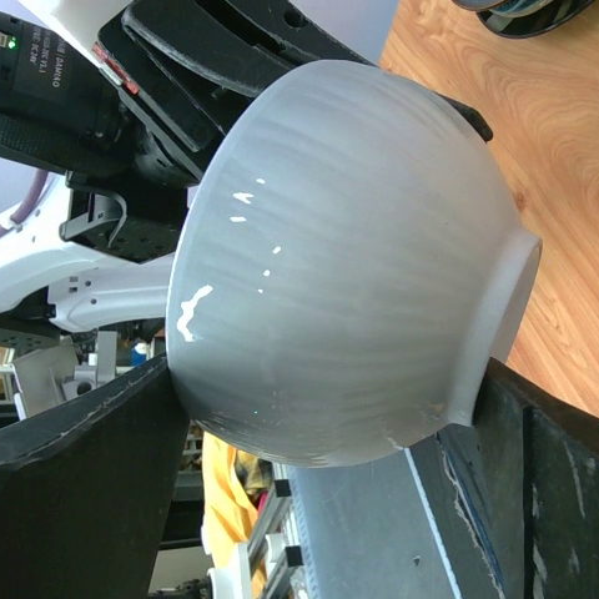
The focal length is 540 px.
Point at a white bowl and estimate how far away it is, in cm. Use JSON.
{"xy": [356, 261], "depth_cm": 11.1}
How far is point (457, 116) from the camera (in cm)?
13.6
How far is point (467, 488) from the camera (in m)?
0.434
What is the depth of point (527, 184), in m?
0.393
